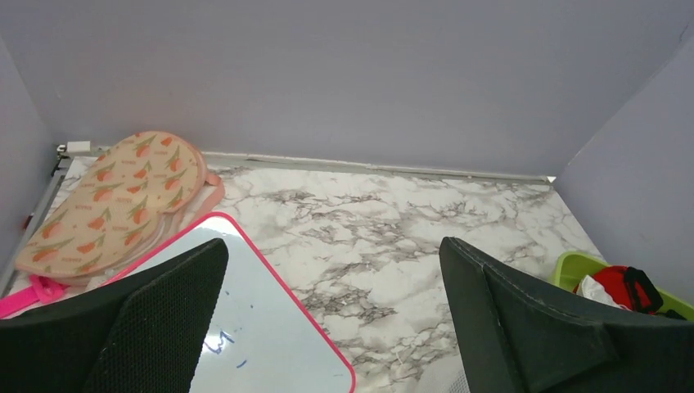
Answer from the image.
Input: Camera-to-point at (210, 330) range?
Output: 15.1 inches.
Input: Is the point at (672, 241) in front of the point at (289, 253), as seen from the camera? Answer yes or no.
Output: No.
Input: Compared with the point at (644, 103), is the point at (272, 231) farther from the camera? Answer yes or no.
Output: No.
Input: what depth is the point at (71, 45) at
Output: 21.1 inches.
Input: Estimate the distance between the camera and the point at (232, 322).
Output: 15.8 inches.
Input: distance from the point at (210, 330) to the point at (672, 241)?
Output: 35.3 inches.
